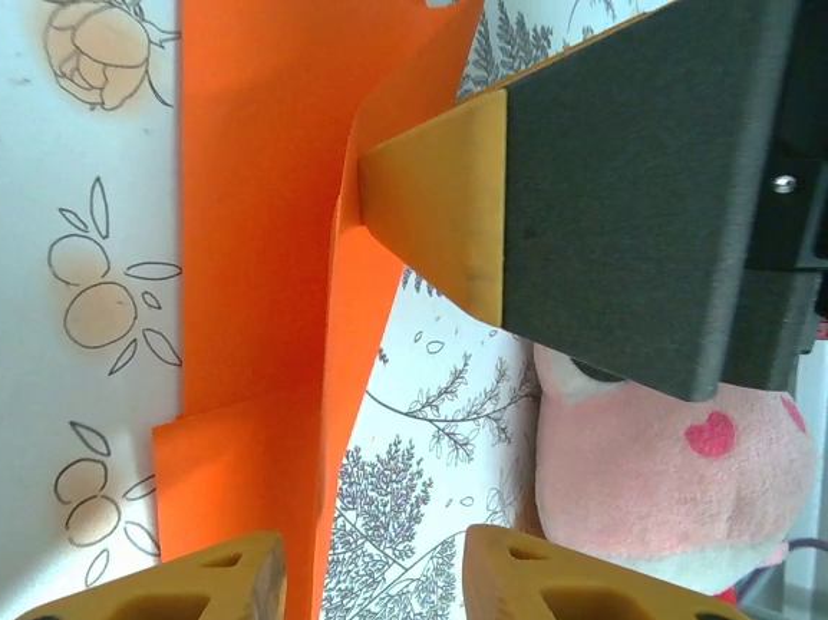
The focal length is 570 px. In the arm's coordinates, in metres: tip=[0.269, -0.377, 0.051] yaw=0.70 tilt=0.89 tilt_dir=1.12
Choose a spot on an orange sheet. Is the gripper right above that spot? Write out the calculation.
Orange sheet: pixel (297, 85)
Going straight down, the gripper lands at: (233, 495)
Gap right in the image ~ 0.021 m
Gap up in the image ~ 0.088 m
Image right, in the arm's axes = (cos(yaw), sin(yaw)) = (cos(0.70), sin(0.70)) = (0.765, 0.644)
Image up, in the arm's axes = (-sin(yaw), cos(yaw)) = (-0.644, 0.765)
Move = gap right * image right + gap up * image up = 0.021 * (0.765, 0.644) + 0.088 * (-0.644, 0.765) = (-0.041, 0.081) m
Goal = tip + move = (0.269, -0.377) + (-0.041, 0.081) = (0.228, -0.296) m
Distance to move = sqrt((-0.041)**2 + 0.081**2) = 0.091 m
Lined up (within 0.02 m)? 0.091 >= 0.02, so no
